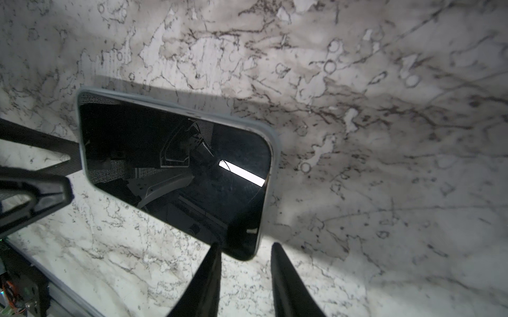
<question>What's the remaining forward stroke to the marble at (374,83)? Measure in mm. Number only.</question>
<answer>21</answer>
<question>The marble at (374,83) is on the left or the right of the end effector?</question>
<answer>right</answer>
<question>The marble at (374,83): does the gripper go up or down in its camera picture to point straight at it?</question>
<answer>up</answer>
